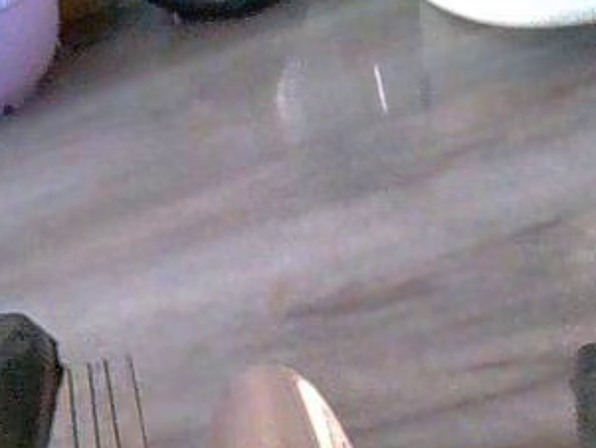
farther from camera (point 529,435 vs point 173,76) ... point 173,76
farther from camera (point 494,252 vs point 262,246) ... point 262,246
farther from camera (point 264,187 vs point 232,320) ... point 264,187
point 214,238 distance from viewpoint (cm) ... 29.3
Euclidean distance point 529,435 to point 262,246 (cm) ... 12.5
